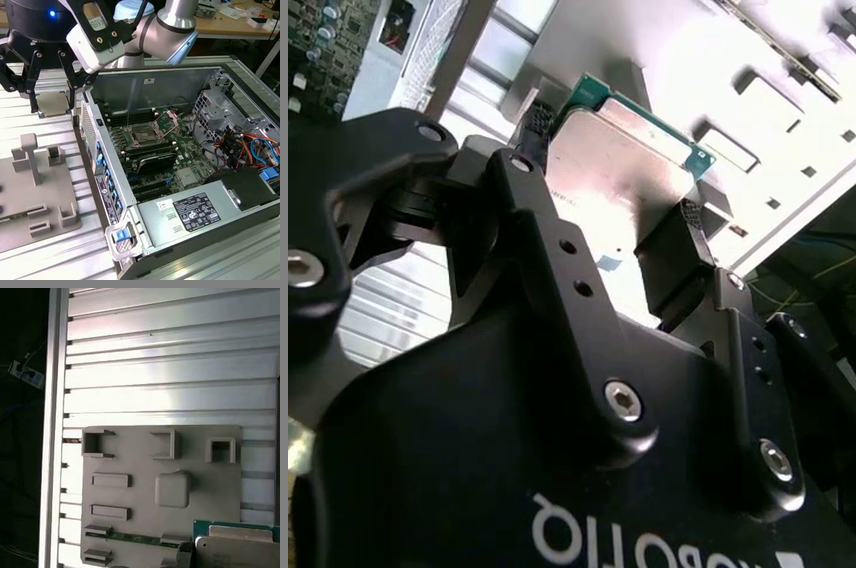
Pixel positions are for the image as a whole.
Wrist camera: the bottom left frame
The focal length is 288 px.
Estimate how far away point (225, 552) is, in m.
0.154
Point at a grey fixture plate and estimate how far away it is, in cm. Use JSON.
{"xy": [158, 484], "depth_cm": 24.8}
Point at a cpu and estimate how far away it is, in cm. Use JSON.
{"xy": [241, 560], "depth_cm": 15.0}
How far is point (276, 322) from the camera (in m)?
0.330
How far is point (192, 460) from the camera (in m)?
0.351
